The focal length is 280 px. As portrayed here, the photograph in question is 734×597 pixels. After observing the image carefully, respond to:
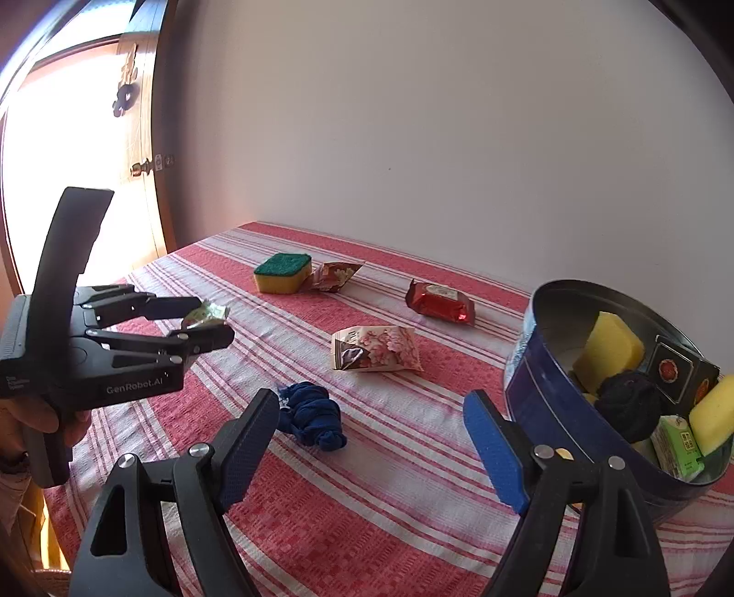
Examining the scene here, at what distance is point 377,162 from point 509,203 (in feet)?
0.688

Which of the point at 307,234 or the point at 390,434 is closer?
the point at 390,434

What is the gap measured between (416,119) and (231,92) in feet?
1.577

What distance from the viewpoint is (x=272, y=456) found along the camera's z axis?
14.1cm

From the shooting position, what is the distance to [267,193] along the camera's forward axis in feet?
1.757

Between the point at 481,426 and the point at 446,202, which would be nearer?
the point at 481,426

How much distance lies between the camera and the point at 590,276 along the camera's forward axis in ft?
0.999

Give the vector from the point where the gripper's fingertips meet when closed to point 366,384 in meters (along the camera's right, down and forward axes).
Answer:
(-0.006, 0.018, 0.067)

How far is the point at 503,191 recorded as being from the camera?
1.059ft

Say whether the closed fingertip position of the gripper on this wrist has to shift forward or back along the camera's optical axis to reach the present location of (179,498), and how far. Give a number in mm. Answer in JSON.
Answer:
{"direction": "back", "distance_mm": 86}

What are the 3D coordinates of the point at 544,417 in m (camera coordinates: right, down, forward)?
(0.101, 0.064, 0.134)

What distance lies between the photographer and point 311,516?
113 millimetres

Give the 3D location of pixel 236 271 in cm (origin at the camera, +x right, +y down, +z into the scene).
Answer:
(-18.0, -5.0, 34.0)

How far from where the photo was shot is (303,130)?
1.404 feet

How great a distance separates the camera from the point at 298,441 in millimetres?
153

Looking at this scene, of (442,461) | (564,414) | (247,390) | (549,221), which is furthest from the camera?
(549,221)

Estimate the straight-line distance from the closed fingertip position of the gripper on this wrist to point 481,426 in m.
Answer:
0.056

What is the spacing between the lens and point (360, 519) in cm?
11.4

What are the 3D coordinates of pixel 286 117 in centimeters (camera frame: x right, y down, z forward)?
(-16.4, -36.5, 42.8)

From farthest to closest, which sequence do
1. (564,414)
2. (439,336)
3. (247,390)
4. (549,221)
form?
(549,221), (439,336), (247,390), (564,414)

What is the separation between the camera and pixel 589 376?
17.8cm

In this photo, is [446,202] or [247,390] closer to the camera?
[247,390]

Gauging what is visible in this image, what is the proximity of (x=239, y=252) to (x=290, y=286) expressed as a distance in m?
0.172

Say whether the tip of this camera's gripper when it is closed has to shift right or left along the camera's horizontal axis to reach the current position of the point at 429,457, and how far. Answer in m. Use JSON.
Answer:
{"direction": "right", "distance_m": 0.033}

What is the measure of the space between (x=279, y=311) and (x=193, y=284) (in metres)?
0.146

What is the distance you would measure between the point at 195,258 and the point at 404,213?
337mm

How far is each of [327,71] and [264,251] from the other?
0.334 meters
